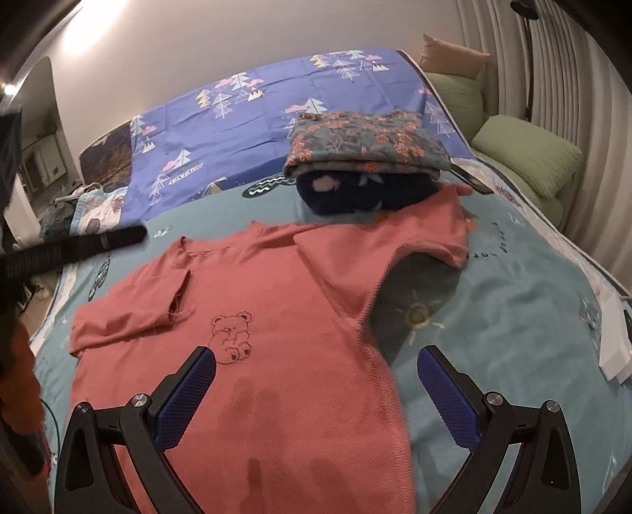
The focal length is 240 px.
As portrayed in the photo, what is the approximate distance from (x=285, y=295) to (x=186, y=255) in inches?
6.80

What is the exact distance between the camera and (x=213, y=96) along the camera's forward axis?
2.800ft

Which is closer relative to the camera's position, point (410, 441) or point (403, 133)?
point (410, 441)

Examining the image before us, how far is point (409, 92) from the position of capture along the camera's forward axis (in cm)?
80.1

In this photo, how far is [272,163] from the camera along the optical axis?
2.205 ft

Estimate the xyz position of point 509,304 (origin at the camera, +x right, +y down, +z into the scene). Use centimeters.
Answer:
(18.4, 2.6, 18.1)

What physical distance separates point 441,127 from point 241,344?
3.539 ft

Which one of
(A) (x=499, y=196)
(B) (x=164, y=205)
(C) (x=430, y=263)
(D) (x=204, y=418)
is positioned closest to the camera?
(D) (x=204, y=418)

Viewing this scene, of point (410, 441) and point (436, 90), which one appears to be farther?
point (436, 90)

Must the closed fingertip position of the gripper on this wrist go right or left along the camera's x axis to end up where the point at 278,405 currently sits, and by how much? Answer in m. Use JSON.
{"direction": "left", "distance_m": 0.029}

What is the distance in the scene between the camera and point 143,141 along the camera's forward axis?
85.0cm

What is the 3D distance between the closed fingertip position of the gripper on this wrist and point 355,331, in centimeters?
4.1

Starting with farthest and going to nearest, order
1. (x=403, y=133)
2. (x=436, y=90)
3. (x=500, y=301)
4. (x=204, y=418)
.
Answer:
(x=436, y=90) → (x=403, y=133) → (x=500, y=301) → (x=204, y=418)

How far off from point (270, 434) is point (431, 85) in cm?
134.6

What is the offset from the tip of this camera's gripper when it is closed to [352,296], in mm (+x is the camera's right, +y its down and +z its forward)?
(23, -23, 45)

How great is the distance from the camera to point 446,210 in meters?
0.262

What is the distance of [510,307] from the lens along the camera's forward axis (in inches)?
7.06

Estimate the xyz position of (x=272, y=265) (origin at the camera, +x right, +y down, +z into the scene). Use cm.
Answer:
(-5.1, -1.4, 26.2)

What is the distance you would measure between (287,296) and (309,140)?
0.678 feet

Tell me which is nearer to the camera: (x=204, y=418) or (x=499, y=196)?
(x=204, y=418)

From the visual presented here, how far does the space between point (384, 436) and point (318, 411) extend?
0.152 feet

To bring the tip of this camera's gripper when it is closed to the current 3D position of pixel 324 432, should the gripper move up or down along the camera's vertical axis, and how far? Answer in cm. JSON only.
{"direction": "down", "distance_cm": 6.2}

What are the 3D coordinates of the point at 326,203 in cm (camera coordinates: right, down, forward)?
(1.0, -10.2, 32.3)

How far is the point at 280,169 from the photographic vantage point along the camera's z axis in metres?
0.673

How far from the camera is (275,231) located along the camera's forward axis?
0.305m

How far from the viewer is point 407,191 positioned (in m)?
0.298

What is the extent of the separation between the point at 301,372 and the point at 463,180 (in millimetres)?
568
